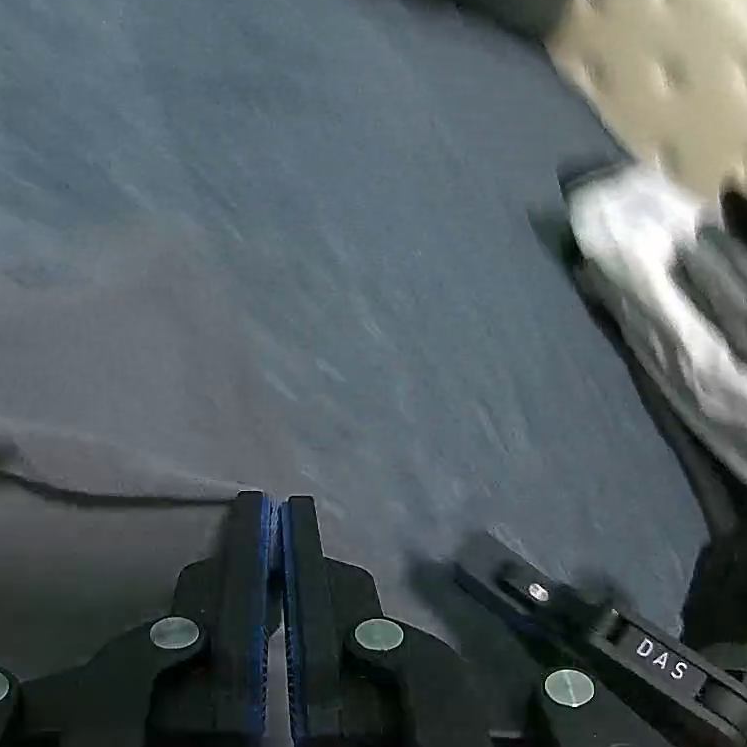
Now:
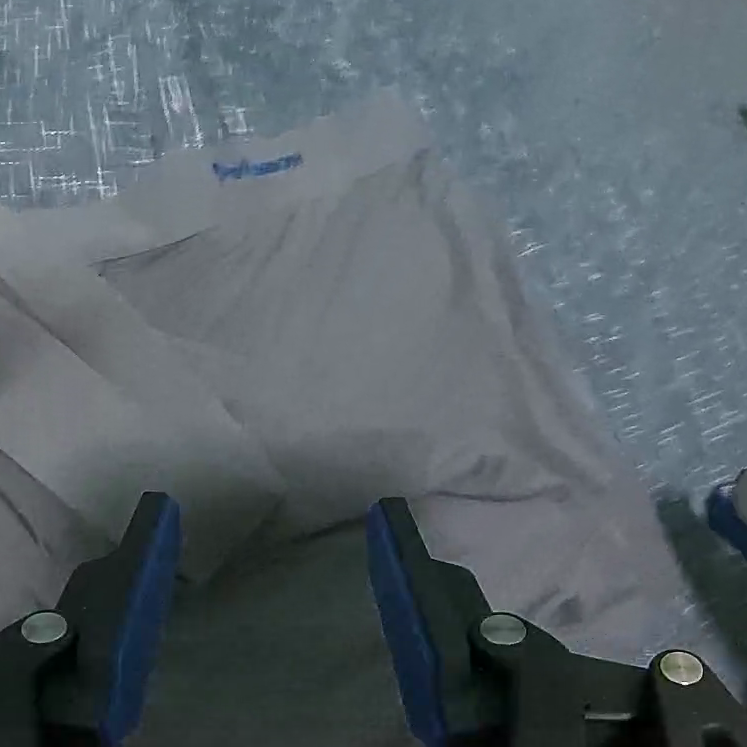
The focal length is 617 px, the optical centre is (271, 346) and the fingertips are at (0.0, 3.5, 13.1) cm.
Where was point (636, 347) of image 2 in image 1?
[371, 427]
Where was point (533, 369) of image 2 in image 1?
[255, 446]
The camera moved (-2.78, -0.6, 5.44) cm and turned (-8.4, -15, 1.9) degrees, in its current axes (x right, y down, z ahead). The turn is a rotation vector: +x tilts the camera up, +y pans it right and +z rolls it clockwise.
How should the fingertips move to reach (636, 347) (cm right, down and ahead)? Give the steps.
In image 1: (371, 427)
Lens distortion: too large to triangulate
Estimated depth: about 23.1 cm
Right of the camera: about 15.6 cm
Down from the camera: about 0.0 cm
Offset = (right, down, depth) - fingertips = (15.6, 0.0, 23.1) - (0.0, 3.5, 13.1) = (15.6, -3.5, 10.0) cm
Would the fingertips close on that exact spot? no
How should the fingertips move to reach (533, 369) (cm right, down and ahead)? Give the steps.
In image 1: (255, 446)
Lens distortion: too large to triangulate
Estimated depth: about 20.9 cm
Right of the camera: about 9.5 cm
Down from the camera: about 0.8 cm
Offset = (right, down, depth) - fingertips = (9.5, 0.8, 20.9) - (0.0, 3.5, 13.1) = (9.5, -2.7, 7.8) cm
Would the fingertips close on that exact spot? no
